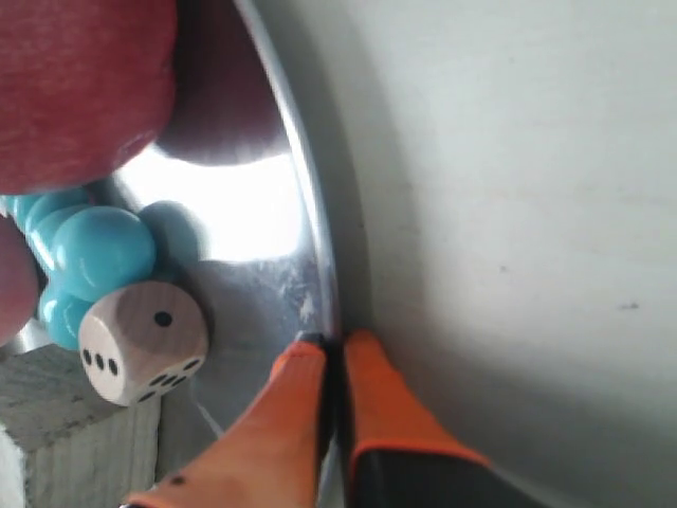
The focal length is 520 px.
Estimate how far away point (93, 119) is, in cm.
12.4
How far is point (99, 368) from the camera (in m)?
0.148
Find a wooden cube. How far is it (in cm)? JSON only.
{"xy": [74, 450], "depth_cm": 15.7}
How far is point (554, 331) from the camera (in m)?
0.092
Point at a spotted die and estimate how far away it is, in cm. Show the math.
Pixel: (144, 342)
Edges: (125, 287), (161, 394)
Size in pixels = sqrt((161 - 125)^2 + (394 - 287)^2) = 113 px
Actual size ≈ 3.4 cm
Depth = focal length * actual size / size in pixels = 520 * 3.4 / 113 = 15.6 cm
